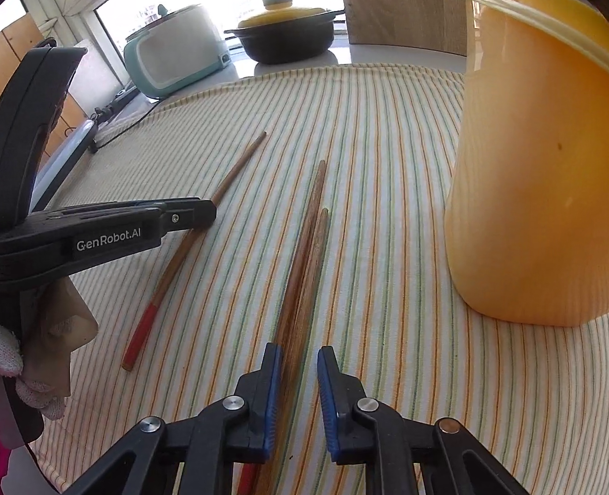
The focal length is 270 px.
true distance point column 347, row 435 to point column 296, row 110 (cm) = 26.9
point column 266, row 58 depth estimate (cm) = 35.4
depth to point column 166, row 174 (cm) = 23.2
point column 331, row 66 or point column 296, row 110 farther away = point column 331, row 66
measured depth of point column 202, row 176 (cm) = 21.7
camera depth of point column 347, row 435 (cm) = 6.3
